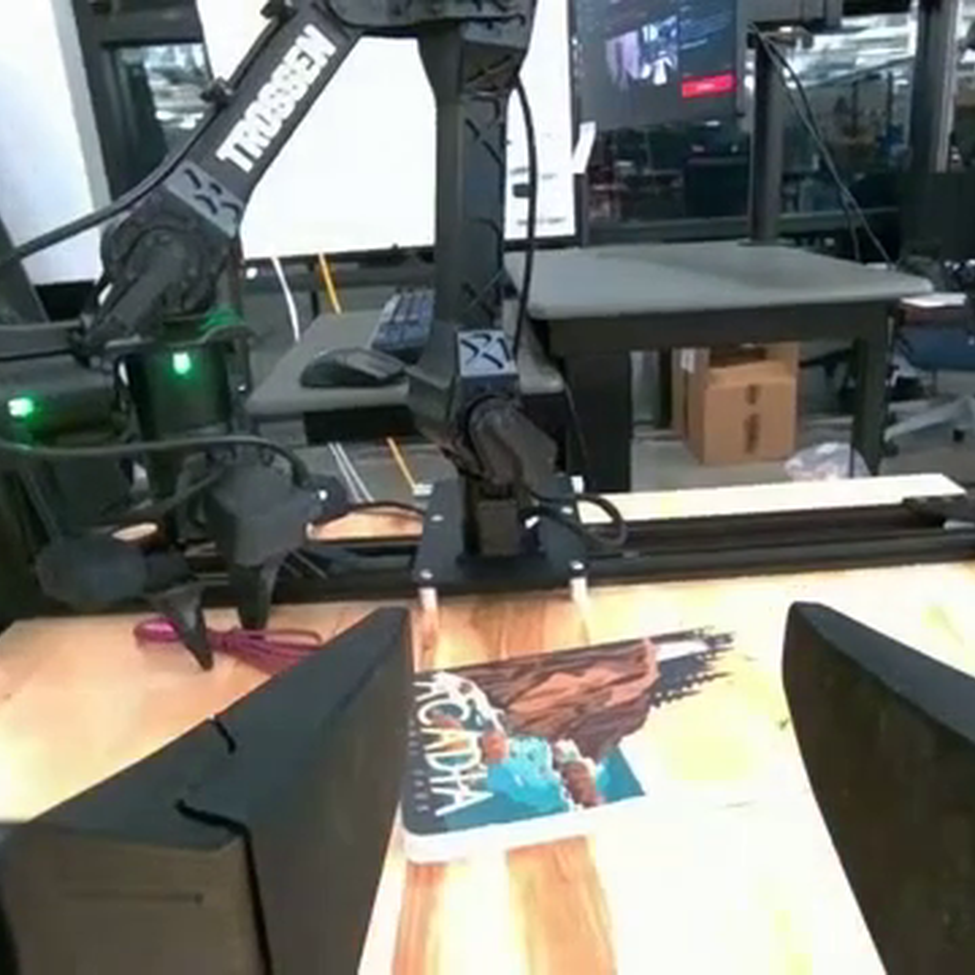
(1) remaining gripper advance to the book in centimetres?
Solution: About 27.9 centimeters.
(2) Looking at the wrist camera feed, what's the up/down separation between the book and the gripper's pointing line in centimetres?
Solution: 22.4 centimeters down.
